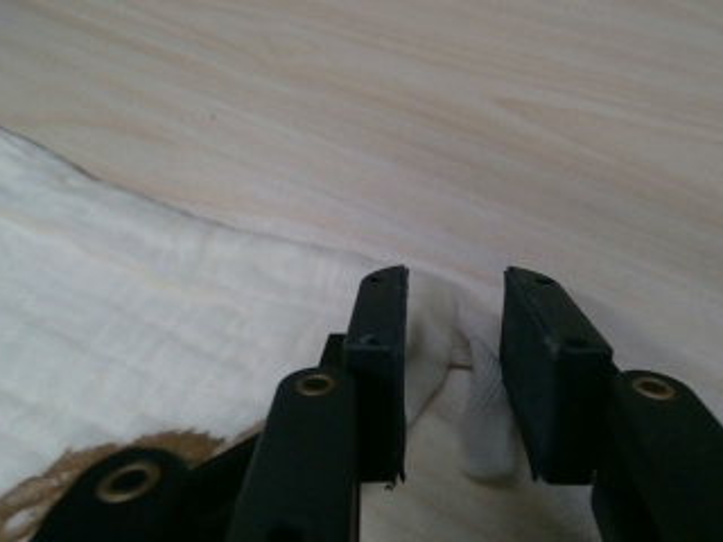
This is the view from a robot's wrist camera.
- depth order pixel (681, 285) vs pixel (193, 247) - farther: pixel (193, 247)
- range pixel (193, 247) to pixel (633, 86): 13 cm
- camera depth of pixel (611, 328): 11 cm
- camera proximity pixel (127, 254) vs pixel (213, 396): pixel (213, 396)
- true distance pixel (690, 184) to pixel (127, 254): 15 cm
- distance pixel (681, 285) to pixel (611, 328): 2 cm
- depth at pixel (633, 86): 14 cm
